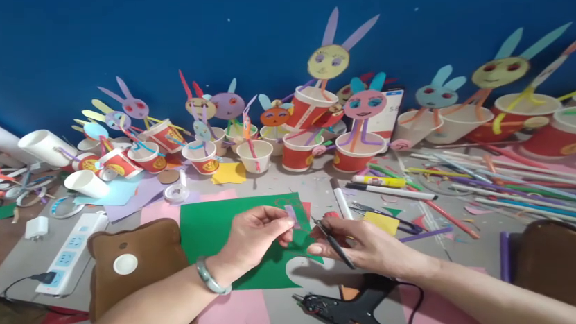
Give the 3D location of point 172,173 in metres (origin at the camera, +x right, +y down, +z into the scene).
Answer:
(-0.268, 0.031, 0.474)

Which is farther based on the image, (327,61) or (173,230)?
(327,61)

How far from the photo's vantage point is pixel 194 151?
45.4 centimetres

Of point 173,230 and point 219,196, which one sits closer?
point 173,230

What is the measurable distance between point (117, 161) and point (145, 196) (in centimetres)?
12.3

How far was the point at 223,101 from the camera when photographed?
0.413 m

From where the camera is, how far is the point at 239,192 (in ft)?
1.436

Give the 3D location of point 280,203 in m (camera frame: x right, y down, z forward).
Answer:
(-0.014, 0.102, 0.424)

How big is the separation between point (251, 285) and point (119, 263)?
0.684 feet

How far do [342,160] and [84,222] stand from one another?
53.8 cm

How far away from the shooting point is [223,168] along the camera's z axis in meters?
0.490

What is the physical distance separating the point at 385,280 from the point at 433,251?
0.100 metres

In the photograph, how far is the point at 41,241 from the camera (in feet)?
1.059

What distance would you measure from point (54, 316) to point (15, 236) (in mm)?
418

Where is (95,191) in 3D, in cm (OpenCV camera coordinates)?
(-43.6, 8.2, 40.1)

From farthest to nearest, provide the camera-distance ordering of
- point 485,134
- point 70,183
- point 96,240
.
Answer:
point 485,134 > point 70,183 > point 96,240

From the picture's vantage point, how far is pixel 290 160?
0.462 meters

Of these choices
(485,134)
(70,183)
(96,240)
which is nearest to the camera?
(96,240)

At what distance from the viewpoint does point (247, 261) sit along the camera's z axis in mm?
255

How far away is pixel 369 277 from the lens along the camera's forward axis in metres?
0.337

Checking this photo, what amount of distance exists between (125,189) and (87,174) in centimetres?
9.3

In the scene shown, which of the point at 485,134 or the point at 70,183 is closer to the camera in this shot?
the point at 70,183

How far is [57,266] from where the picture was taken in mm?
264
